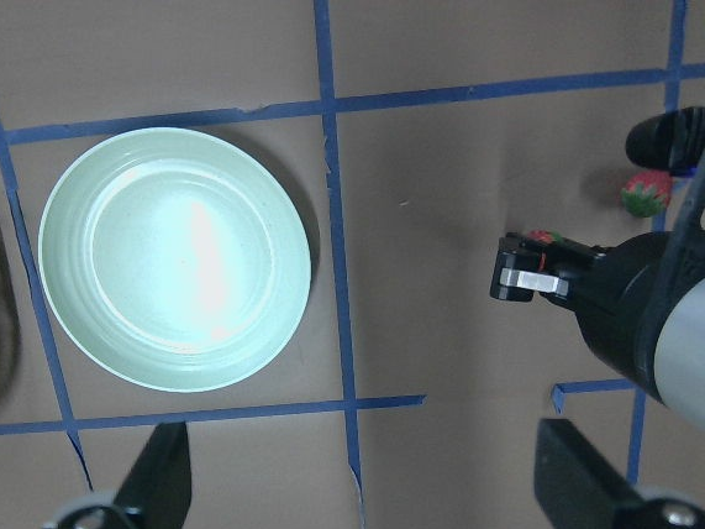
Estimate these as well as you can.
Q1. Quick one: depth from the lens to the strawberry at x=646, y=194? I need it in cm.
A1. 39.7 centimetres

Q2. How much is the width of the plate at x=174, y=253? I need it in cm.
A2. 19.6 centimetres

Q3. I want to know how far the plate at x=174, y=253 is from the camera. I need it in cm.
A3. 43.5 centimetres

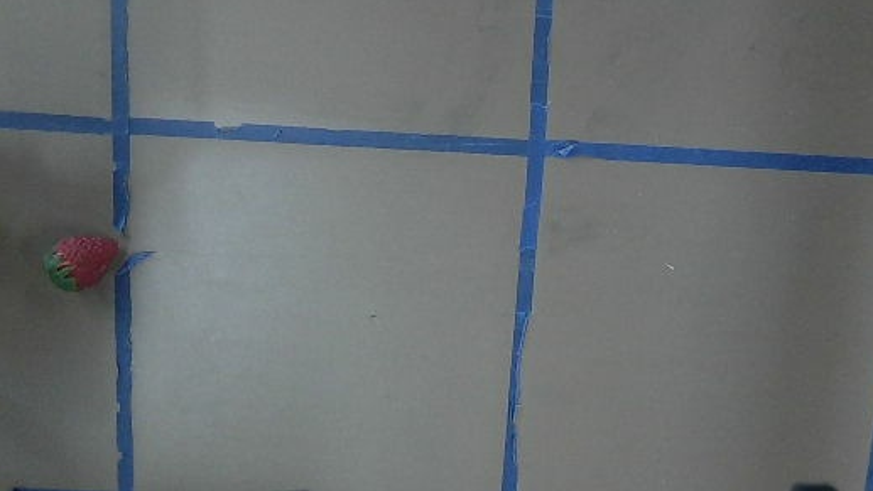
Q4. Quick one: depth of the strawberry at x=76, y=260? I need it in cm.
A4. 44.2 centimetres

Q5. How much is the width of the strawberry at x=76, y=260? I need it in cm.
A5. 3.5 centimetres

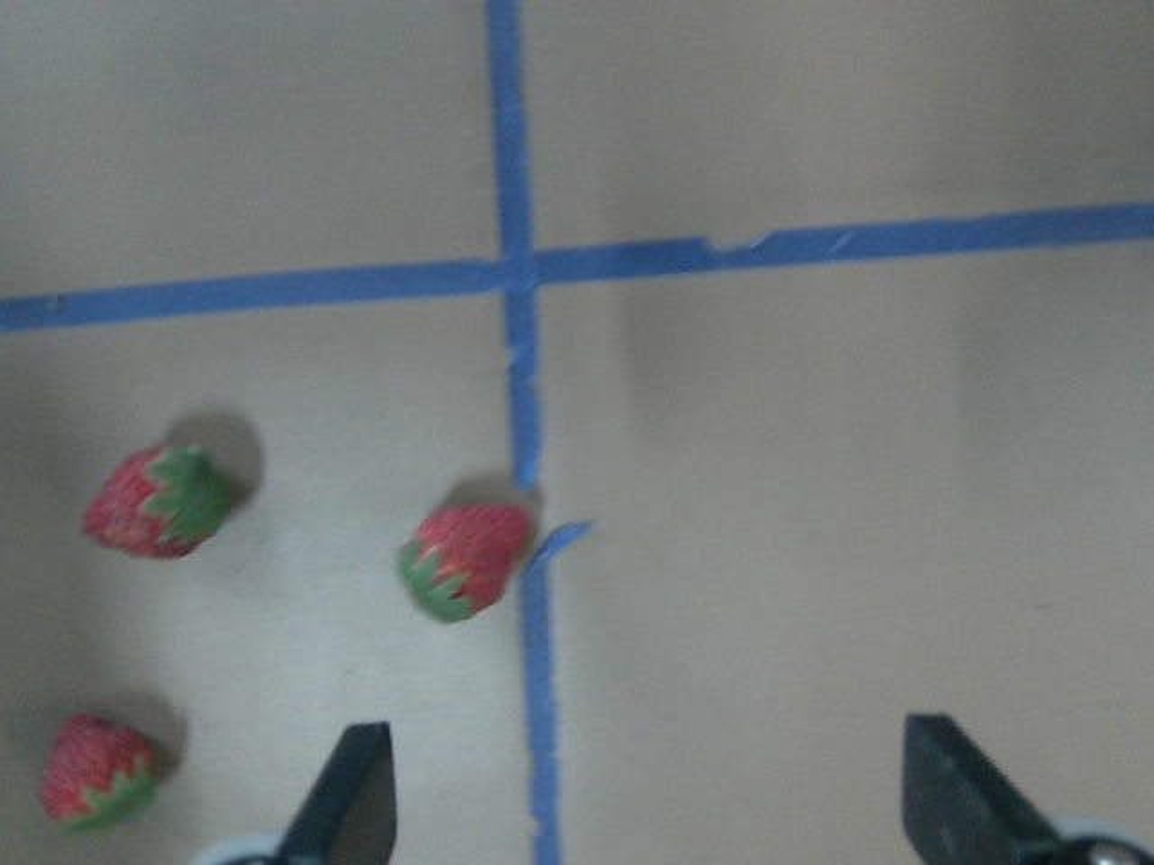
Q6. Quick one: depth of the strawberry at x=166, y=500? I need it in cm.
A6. 27.7 centimetres

